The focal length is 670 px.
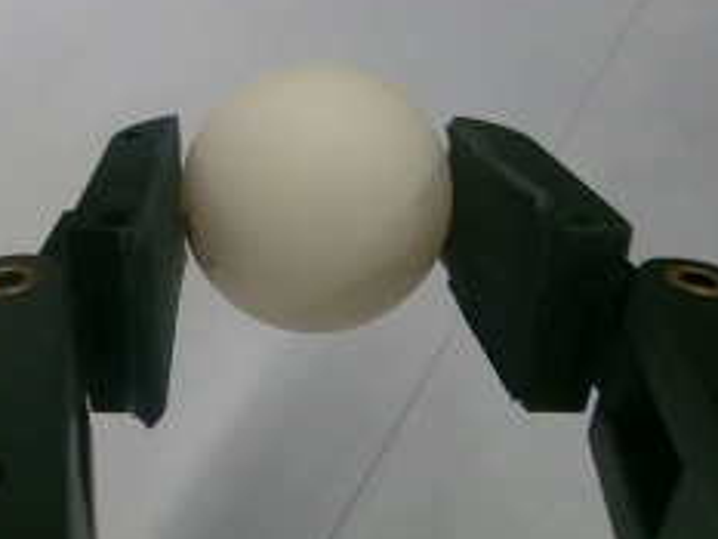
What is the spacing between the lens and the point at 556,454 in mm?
207

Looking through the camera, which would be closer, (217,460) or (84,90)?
(217,460)

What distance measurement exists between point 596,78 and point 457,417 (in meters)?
0.166

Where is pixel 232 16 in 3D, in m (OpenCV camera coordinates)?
(-0.050, -0.099, 0.253)

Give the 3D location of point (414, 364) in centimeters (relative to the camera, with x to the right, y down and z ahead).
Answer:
(1.6, 2.9, 20.7)

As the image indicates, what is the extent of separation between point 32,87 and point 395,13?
149 mm

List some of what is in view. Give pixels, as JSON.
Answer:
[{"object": "white ball", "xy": [318, 198]}]

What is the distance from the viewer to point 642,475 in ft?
0.253

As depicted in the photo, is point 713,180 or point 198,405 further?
point 713,180

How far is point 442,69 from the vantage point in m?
0.270

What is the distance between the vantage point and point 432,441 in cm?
19.8

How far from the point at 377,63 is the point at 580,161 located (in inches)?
3.40

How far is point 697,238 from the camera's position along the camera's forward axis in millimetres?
263

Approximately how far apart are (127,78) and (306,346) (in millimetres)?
115

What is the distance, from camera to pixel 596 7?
31.3 centimetres

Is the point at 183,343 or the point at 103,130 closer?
the point at 183,343

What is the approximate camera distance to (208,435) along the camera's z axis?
180 mm

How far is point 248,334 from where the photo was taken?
0.197m
